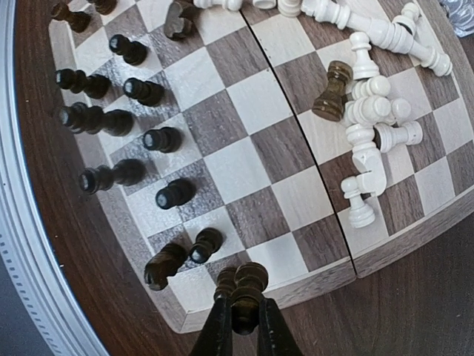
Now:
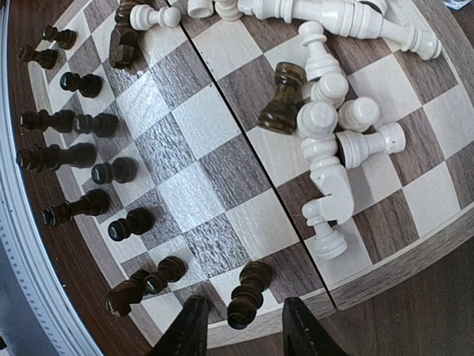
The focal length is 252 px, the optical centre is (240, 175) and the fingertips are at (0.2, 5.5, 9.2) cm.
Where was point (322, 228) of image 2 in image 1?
[358, 200]
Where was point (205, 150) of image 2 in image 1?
[258, 127]
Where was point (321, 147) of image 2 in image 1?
[364, 133]
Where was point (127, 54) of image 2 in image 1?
[186, 27]
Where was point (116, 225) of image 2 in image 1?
[166, 193]
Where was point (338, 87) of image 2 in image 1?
[385, 87]
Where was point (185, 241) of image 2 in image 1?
[226, 212]
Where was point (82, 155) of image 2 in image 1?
[122, 121]
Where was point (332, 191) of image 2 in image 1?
[372, 169]
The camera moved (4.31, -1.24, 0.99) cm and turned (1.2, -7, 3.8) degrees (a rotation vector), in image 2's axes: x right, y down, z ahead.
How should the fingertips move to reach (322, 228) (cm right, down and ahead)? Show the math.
In image 1: (358, 200)
Lens distortion: too large to triangulate
Depth ≈ 10.9 cm
Right of the camera ≈ 3.7 cm
Down from the camera ≈ 2.4 cm
From the fingertips = (right, down, depth) − fingertips = (3.7, 2.4, 10.9) − (0.2, 5.5, 9.2) = (3.5, -3.1, 1.7) cm
Would the fingertips close on that exact spot? no
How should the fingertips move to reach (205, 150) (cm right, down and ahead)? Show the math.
In image 1: (258, 127)
Lens distortion: small
Corrected for the turn = (258, 127) rotated by (-1.2, 7, -3.8) degrees = (286, 130)
Parallax in x = 286 − 205 = 81 px
Pixels from centre = 286 − 240 = 46 px
Depth = (focal length × move right − pixels from centre × move ahead) ÷ parallax = (252 × 4.31 − 46 × 0.99) ÷ 81 = (1086.12 − 45.54) ÷ 81 = 1040.58 ÷ 81 = 12.8 cm
Right of the camera = (x − centre x) × depth ÷ focal length = (205 − 240) × 12.8 ÷ 252 = -1.8 cm
Down from the camera = (y − centre y) × depth ÷ focal length = (150 − 175) × 12.8 ÷ 252 = -1.3 cm
From the fingertips = (right, down, depth) − fingertips = (-1.8, -1.3, 12.8) − (0.2, 5.5, 9.2) = (-2.0, -6.8, 3.6) cm
Would the fingertips close on that exact spot? no
